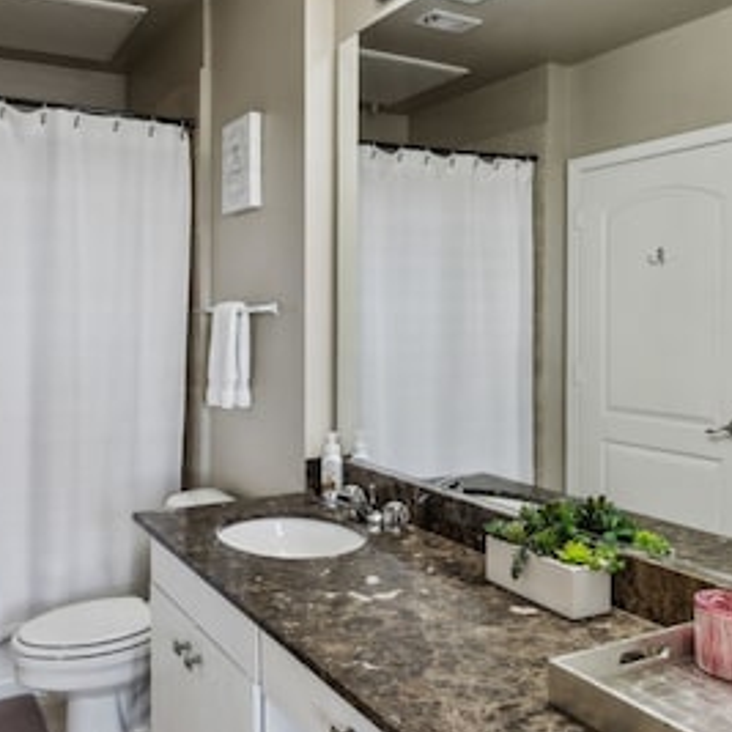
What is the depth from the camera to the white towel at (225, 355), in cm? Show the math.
Opposite edges: (228, 301), (228, 409)
True size parallel to the image plane ≈ 34.5 cm
Size in pixels = 409 - 301 = 108 px
Focal length ≈ 820 px
Distance = focal length · true size / size in pixels = 820 · 34.5 / 108 = 261.9 cm
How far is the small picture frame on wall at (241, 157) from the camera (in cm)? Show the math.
Opposite edges: (241, 114), (241, 213)
True size parallel to the image plane ≈ 32.7 cm
Size in pixels = 213 - 114 = 99 px
Distance = focal length · true size / size in pixels = 820 · 32.7 / 99 = 270.8 cm
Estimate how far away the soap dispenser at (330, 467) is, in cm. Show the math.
Opposite edges: (332, 430), (333, 503)
True size parallel to the image plane ≈ 20.5 cm
Size in pixels = √((333 - 332)² + (503 - 430)²) = 73 px
Distance = focal length · true size / size in pixels = 820 · 20.5 / 73 = 230.3 cm
